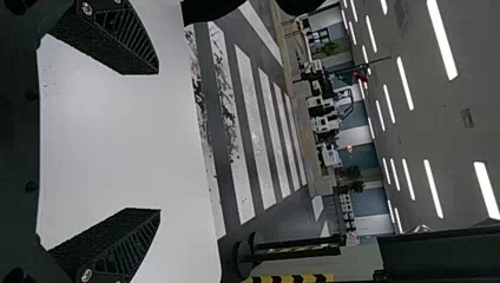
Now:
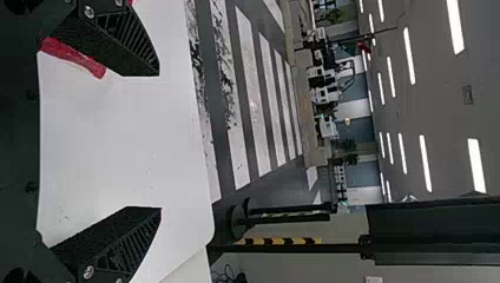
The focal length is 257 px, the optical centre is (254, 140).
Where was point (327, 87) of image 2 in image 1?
[327, 116]
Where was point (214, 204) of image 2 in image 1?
[218, 240]
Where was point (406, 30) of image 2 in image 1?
[399, 59]
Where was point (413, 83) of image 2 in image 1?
[411, 109]
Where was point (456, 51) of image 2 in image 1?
[450, 77]
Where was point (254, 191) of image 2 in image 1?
[259, 225]
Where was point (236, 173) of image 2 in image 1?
[240, 208]
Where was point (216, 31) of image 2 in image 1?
[217, 68]
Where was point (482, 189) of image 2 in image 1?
[497, 216]
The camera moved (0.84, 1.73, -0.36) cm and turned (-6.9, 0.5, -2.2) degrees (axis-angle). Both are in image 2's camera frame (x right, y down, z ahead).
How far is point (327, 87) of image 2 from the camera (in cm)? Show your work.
In image 1: (327, 116)
Lens distortion: small
Corrected for the turn = (327, 116) rotated by (6.9, -0.5, 2.2) degrees = (327, 87)
Parallax in x = 327 − 327 = 0 px, too small to triangulate
Depth ≈ 936.3 cm
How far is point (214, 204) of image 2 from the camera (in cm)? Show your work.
In image 1: (218, 240)
Lens distortion: small
Corrected for the turn = (218, 240) rotated by (6.9, -0.5, 2.2) degrees = (214, 204)
Parallax in x = 214 − 214 = 0 px, too small to triangulate
Depth ≈ 218.6 cm
